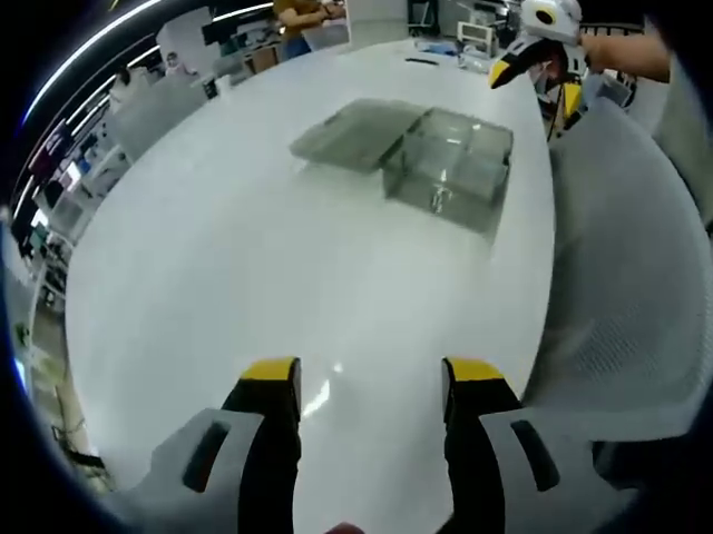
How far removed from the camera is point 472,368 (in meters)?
0.09

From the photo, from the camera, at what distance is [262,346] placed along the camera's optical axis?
174 mm

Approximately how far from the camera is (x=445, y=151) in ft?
0.69

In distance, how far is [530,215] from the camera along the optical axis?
0.22 metres

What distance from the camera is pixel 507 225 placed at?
0.709ft

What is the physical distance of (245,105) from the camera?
0.50 meters

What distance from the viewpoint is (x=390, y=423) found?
0.14m

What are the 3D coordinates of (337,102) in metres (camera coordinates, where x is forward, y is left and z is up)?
(0.402, 0.060, 0.318)

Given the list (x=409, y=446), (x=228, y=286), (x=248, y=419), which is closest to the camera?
(x=248, y=419)

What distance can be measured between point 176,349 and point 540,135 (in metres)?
0.65

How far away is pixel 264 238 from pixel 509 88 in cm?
76.1

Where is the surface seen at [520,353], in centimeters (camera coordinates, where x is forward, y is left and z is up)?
(15.2, -12.6, -7.6)

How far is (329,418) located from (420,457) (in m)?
0.07

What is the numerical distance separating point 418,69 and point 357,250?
0.67 m

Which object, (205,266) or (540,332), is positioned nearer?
(540,332)

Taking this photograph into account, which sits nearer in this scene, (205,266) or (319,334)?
(319,334)

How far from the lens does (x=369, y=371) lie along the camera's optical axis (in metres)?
0.16

